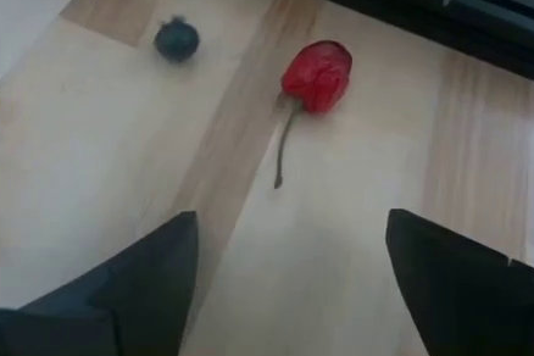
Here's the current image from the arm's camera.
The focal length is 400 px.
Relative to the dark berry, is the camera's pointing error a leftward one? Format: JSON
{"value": "no"}
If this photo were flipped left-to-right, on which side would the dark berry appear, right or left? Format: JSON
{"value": "right"}
